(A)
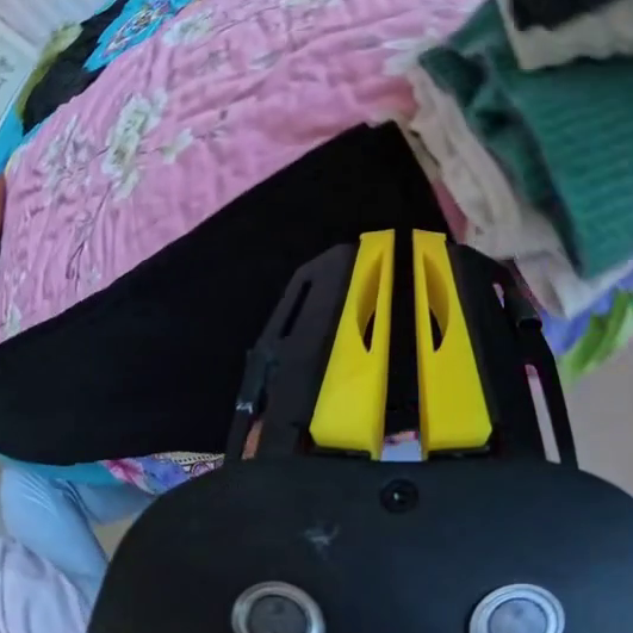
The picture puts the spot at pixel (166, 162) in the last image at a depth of 36 centimetres.
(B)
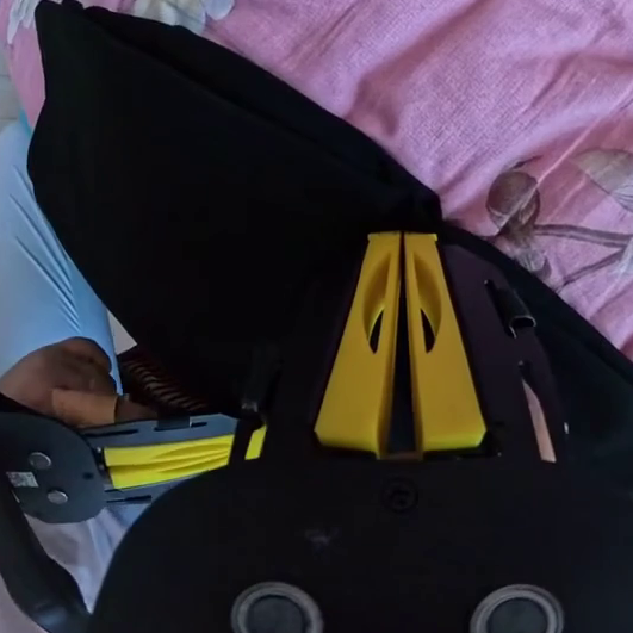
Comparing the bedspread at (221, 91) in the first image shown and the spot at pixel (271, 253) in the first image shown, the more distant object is the bedspread at (221, 91) in the first image shown.
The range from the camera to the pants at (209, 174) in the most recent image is 15 centimetres.
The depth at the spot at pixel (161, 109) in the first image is 41 centimetres.
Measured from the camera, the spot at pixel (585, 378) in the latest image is 13 centimetres away.
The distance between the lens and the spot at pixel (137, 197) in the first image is 37 centimetres.
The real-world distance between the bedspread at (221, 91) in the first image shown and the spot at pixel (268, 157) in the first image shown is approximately 17 centimetres.
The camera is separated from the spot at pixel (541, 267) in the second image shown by 12 centimetres.
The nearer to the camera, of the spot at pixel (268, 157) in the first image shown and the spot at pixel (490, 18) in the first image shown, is the spot at pixel (490, 18) in the first image shown.
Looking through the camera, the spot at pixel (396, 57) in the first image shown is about 26 centimetres away.
